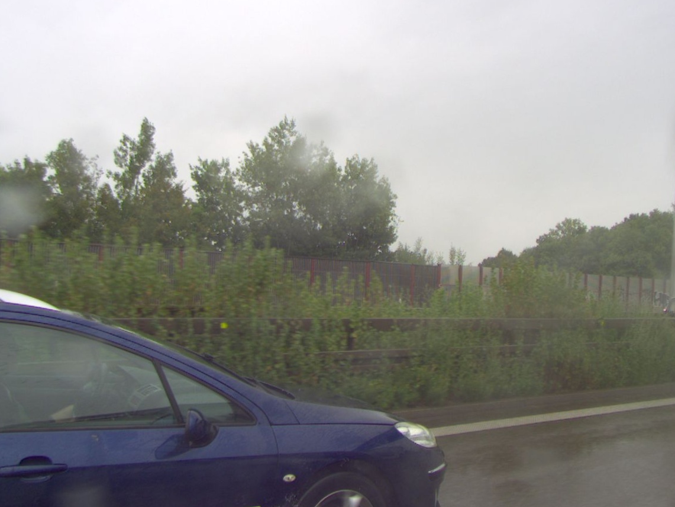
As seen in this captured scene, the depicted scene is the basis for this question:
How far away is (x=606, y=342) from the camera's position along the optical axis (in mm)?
10868

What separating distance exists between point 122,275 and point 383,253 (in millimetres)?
34909

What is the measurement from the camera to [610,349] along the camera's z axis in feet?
34.2

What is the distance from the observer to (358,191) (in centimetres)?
3705

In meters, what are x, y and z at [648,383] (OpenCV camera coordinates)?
(5.43, 2.21, 10.60)

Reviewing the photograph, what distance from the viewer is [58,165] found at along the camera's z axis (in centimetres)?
2767

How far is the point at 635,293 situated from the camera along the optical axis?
530 inches

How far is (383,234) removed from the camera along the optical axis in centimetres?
3998

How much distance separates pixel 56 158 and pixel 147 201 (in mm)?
5228

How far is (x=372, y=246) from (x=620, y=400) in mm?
30599

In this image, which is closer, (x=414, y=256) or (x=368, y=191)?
(x=368, y=191)

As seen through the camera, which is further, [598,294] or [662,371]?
[598,294]

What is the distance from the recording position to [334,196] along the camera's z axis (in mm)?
35056

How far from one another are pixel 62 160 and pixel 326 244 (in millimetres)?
15713

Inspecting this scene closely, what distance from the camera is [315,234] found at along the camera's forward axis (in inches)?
1403

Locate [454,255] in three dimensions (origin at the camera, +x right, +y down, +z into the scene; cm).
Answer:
(859, 20, 4430)

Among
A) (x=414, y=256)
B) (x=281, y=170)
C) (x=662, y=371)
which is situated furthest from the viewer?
(x=414, y=256)

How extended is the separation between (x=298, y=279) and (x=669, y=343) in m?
8.35

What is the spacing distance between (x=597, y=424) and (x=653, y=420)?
73.1 inches

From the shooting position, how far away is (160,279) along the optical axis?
655cm

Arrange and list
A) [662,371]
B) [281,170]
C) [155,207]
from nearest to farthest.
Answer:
[662,371], [155,207], [281,170]

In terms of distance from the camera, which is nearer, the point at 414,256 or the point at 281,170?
the point at 281,170

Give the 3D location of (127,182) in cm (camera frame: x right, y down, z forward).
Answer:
(-1215, -392, 3307)
